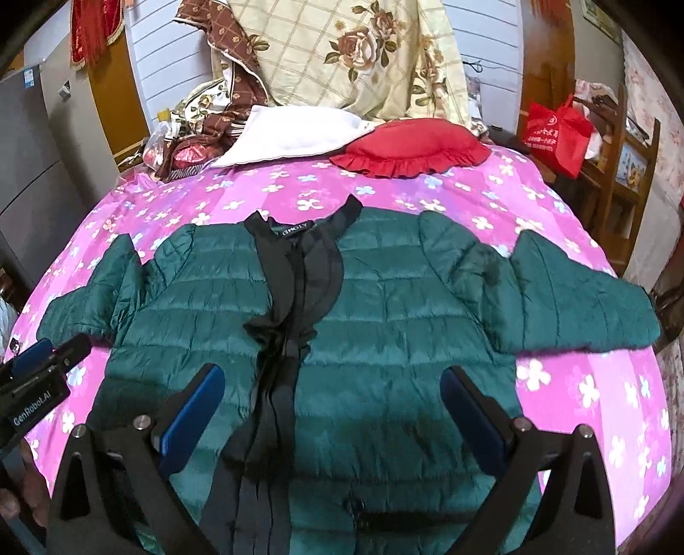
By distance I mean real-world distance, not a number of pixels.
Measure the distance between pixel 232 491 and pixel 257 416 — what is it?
2.62 inches

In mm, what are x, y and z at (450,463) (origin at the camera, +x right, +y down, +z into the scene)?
(88, 126, 147)

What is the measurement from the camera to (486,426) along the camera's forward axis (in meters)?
0.066

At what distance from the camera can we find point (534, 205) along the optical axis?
0.399m

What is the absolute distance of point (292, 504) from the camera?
0.137m

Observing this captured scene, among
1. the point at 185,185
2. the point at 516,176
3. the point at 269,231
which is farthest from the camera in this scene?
the point at 185,185

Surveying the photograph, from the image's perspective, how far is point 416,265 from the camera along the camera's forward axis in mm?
283

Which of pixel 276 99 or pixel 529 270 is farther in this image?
pixel 276 99

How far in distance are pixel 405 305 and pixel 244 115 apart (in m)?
0.882

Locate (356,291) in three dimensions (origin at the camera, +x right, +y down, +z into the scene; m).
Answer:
(0.028, 0.000, 0.273)

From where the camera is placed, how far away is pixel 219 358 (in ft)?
0.744

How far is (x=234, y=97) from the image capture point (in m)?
0.707

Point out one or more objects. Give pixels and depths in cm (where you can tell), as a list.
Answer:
- red bag (555, 132)
- dark green quilted jacket (384, 325): 24.1 cm
- pink flowered bedspread (490, 196): 43.4 cm

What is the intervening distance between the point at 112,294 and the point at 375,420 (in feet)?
1.116

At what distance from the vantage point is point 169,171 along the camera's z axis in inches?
29.68

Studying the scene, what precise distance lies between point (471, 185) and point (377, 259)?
1.140 ft

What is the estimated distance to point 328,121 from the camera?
59.8 centimetres

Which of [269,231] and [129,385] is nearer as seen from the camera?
[129,385]
